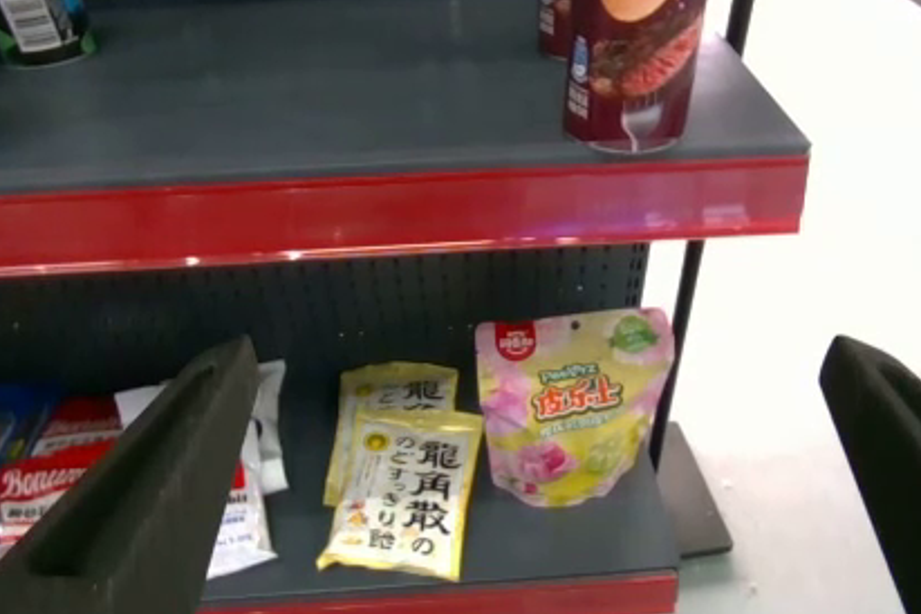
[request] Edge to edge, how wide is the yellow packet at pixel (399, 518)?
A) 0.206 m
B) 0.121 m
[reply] B)
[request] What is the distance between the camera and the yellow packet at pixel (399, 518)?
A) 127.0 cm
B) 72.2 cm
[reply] B)
